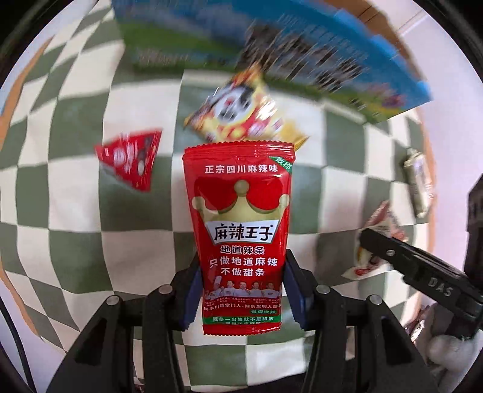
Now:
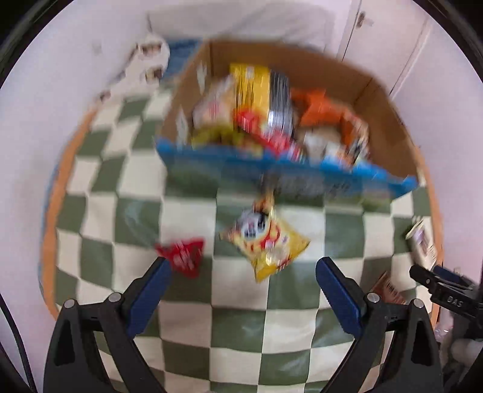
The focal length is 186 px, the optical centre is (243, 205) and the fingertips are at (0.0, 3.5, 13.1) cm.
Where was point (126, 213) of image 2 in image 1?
[65, 117]
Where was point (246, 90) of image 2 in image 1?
out of view
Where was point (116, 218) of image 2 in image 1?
[51, 127]
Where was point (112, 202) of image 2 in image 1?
[51, 111]
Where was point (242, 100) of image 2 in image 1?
out of view
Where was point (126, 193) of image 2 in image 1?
[66, 94]
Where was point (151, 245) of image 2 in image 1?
[91, 150]
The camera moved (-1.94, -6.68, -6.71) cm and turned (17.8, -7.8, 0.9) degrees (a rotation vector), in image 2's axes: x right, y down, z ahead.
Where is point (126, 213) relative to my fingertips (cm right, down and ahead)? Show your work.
In image 1: (65, 117)
Lens distortion: too large to triangulate
Depth ≈ 23.7 cm
Right of the camera ≈ -17.3 cm
Down from the camera ≈ 1.1 cm
Offset = (right, down, depth) - fingertips = (-17.3, 1.1, 23.7) - (0.0, 3.5, 13.1) = (-17.3, -2.4, 10.6) cm
Between the fingers? no
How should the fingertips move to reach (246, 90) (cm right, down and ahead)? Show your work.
In image 1: out of view, so can't triangulate
Depth ≈ 25.8 cm
Right of the camera ≈ 0.5 cm
Down from the camera ≈ -18.5 cm
Offset = (right, down, depth) - fingertips = (0.5, -18.5, 25.8) - (0.0, 3.5, 13.1) = (0.5, -22.0, 12.7) cm
Between the fingers? no
